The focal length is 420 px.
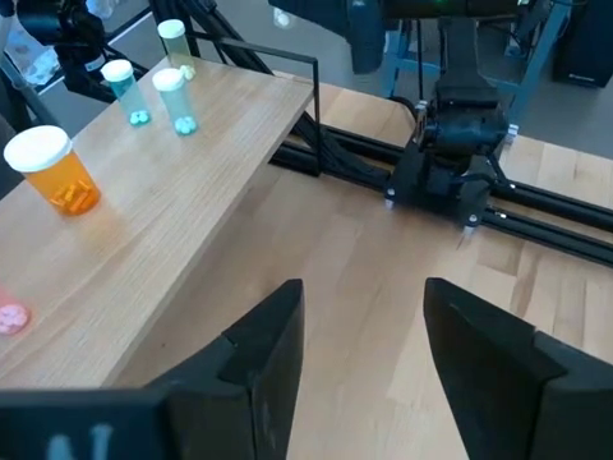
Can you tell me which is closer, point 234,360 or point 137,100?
point 234,360

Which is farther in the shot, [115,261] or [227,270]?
[227,270]

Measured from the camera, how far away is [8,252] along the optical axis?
35.0 cm

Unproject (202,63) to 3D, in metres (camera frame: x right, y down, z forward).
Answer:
(-0.123, -0.198, 0.499)

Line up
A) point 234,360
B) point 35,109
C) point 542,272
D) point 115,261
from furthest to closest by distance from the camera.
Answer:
point 35,109, point 542,272, point 115,261, point 234,360

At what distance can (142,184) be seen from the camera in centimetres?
38.8

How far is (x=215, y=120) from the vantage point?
17.20 inches

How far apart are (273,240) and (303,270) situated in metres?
0.06

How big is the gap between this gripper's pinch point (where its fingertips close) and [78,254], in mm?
311

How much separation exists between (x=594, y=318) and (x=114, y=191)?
0.51 metres

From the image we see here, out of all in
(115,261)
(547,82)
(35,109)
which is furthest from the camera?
(547,82)

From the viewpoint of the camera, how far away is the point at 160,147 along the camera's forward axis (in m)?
0.42

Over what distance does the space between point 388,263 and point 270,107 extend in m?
0.22

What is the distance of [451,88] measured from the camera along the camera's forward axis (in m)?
0.44

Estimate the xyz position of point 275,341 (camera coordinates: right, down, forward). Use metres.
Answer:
(-0.005, 0.019, 0.071)

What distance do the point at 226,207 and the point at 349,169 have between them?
0.774 ft

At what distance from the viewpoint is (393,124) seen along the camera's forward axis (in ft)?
2.09

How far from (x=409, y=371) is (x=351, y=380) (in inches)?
2.33

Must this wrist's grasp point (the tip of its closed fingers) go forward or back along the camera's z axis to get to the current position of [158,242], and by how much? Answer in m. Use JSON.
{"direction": "forward", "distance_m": 0.240}

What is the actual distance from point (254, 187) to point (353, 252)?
17.1cm

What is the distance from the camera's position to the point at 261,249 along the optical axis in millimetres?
516

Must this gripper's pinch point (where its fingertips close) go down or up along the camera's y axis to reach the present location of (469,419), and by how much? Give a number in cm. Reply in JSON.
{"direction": "down", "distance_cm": 2.0}

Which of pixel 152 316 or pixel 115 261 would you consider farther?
pixel 115 261

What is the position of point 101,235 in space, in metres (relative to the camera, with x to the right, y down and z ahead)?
(-0.170, 0.005, 0.356)

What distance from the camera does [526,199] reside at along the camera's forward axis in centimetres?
51.6

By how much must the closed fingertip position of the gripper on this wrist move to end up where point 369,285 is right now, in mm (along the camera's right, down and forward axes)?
(56, 46, 368)

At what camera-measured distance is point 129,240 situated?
35.0 centimetres
